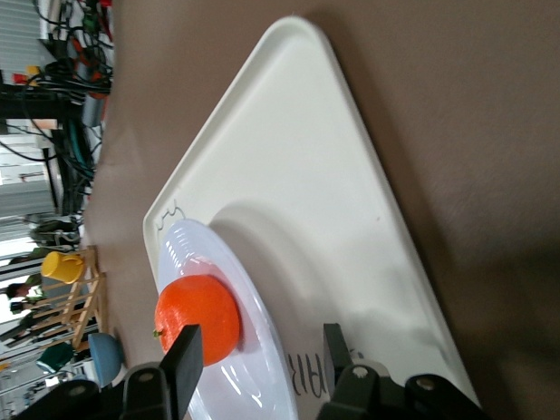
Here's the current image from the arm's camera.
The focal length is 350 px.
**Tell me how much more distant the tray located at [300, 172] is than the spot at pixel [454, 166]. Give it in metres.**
0.069

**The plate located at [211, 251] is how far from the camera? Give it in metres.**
0.270

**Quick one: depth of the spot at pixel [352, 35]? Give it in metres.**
0.167

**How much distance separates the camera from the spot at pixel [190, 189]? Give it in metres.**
0.342

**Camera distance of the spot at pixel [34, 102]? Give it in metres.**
0.747

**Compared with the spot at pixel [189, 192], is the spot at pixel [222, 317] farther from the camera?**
No

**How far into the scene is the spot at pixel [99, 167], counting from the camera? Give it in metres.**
0.728

